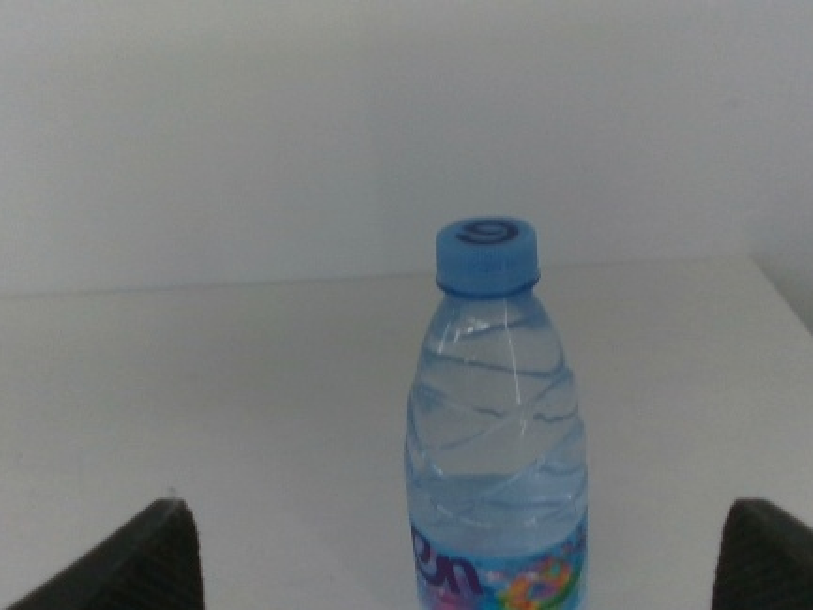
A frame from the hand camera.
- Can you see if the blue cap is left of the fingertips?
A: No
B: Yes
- A
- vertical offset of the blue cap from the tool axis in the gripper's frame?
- Up by 1.0 cm.
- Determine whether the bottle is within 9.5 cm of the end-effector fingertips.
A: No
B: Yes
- A
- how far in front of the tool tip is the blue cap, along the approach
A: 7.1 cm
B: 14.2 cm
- B
